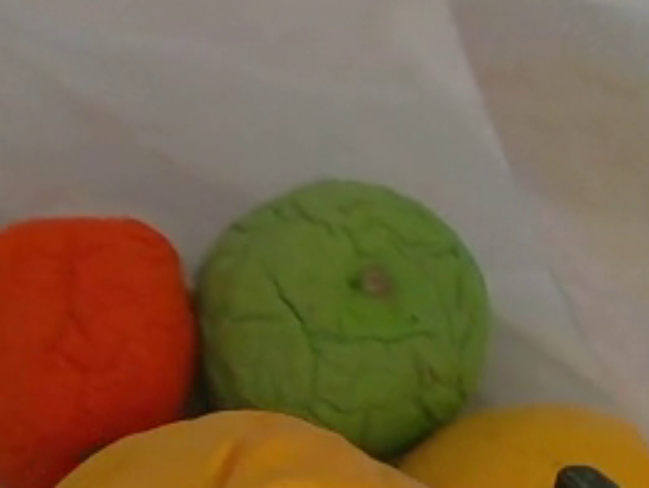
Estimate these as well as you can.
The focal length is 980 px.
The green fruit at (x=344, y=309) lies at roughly 19.4cm from the camera.
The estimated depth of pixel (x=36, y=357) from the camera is 17.8cm.
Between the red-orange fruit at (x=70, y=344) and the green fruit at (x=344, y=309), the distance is 5.3cm.
